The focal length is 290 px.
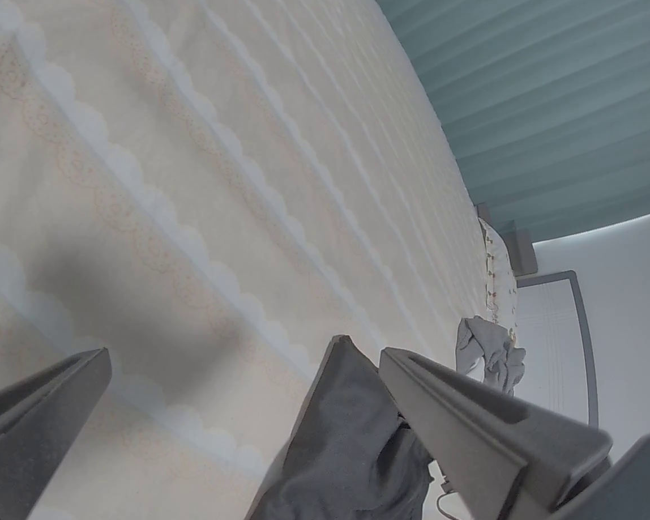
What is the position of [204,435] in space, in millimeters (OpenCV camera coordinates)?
(-60, 100, 144)

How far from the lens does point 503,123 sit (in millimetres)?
1332

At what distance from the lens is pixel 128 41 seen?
0.118 metres

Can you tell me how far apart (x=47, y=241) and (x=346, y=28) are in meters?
0.580

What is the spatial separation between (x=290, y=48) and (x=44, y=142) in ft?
0.890

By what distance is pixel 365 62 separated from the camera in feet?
1.567

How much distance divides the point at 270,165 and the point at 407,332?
0.947 feet

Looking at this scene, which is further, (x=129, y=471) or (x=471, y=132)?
(x=471, y=132)

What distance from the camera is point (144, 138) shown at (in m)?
0.129

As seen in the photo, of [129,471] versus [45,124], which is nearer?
[45,124]

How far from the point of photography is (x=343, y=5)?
481mm

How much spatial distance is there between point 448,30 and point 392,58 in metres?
0.731

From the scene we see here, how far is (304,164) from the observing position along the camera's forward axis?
9.88 inches

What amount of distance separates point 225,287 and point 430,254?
0.451 metres

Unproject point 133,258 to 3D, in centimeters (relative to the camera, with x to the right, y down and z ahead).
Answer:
(-9.0, 0.2, 12.2)

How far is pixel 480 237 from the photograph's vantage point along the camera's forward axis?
130.4cm

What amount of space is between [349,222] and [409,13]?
1.371 meters

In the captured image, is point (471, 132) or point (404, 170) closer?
point (404, 170)

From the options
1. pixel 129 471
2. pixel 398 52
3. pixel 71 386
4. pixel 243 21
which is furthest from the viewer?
pixel 398 52

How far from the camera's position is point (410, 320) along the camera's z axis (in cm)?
40.8

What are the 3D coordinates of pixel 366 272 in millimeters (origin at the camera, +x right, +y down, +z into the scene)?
(43, 13, 317)

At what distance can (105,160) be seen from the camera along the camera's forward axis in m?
0.111

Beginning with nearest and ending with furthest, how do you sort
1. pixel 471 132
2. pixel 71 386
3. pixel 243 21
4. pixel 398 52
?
pixel 71 386, pixel 243 21, pixel 398 52, pixel 471 132
